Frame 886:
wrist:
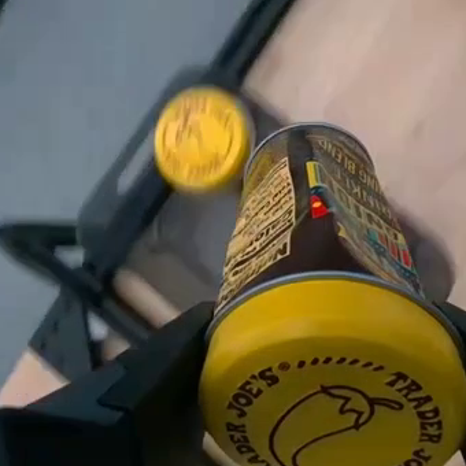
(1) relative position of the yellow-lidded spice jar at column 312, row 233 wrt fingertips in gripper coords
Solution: Left by 4 mm; up by 29 mm; back by 16 mm
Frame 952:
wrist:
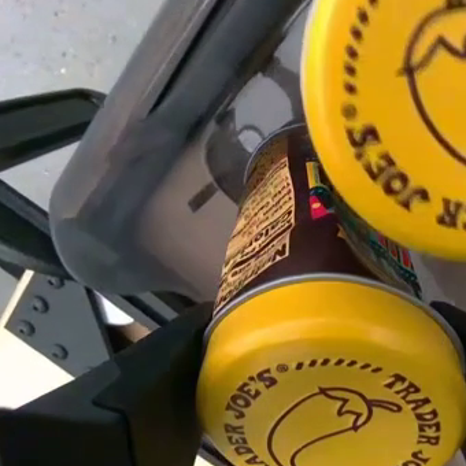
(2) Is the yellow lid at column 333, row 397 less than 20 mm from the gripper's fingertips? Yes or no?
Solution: No
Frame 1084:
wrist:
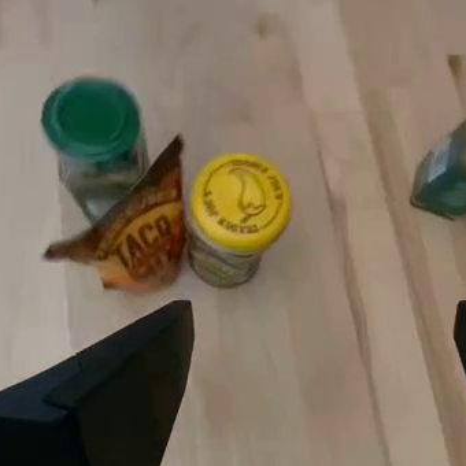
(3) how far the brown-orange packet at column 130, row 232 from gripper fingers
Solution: 133 mm
